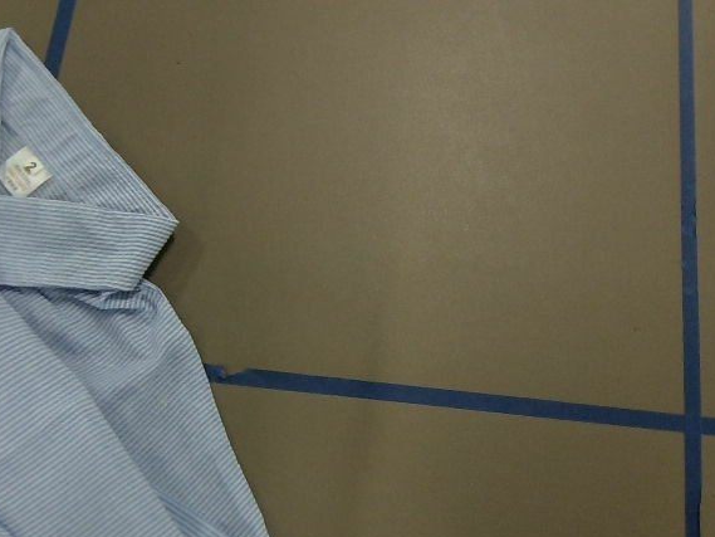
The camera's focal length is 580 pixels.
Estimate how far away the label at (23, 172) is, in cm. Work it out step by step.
Physical span: about 2.4 cm
Edges: (5, 187), (39, 160)
Apparent span = sqrt((39 - 5)^2 + (187 - 160)^2) = 43 px
Depth = focal length * physical span / apparent span = 580 * 2.4 / 43 = 32.4 cm
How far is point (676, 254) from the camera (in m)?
0.347
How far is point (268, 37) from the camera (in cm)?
35.9
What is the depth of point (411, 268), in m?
0.335
